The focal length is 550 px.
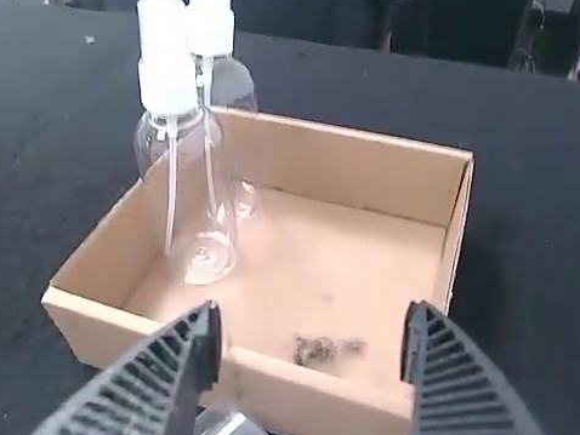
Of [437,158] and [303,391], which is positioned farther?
[437,158]

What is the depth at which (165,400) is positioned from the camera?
98 mm

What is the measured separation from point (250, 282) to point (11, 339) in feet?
0.393

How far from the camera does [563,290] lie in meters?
0.272

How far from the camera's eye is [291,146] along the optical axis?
296 millimetres

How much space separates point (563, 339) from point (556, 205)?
0.086 meters

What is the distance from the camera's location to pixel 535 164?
0.333m

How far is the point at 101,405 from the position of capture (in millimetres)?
95

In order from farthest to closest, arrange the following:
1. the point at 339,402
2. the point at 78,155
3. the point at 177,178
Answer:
the point at 78,155 → the point at 177,178 → the point at 339,402

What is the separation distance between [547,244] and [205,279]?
0.582 ft

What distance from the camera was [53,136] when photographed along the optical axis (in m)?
0.371

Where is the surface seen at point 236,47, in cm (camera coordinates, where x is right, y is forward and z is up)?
(-4.3, 44.2, 13.6)

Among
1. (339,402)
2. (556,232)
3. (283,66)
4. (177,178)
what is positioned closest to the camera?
(339,402)

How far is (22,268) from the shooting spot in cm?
29.4

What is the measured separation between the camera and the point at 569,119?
36.0 cm

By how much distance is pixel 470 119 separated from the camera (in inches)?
14.36

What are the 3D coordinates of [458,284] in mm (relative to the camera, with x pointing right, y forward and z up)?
(83, 277, -33)

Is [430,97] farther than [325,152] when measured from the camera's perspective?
Yes

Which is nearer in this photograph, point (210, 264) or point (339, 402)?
point (339, 402)

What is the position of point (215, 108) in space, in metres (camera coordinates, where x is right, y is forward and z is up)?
(-0.035, 0.260, 0.052)

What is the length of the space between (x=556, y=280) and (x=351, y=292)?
10.0 cm

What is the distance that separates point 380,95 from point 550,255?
6.34 inches

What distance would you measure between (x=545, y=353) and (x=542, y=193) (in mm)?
103
